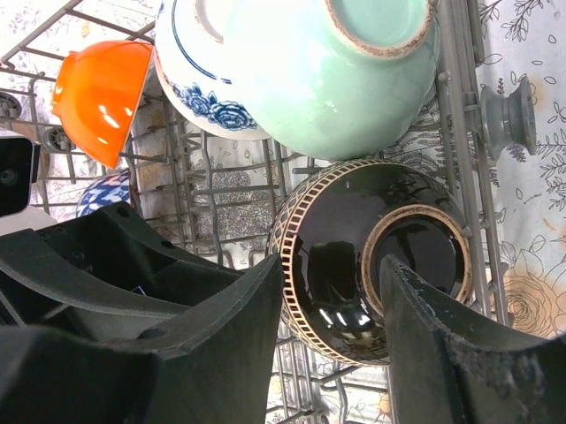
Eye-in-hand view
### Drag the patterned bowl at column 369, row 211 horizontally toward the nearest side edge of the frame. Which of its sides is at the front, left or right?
right

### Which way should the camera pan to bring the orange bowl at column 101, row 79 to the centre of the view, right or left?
left

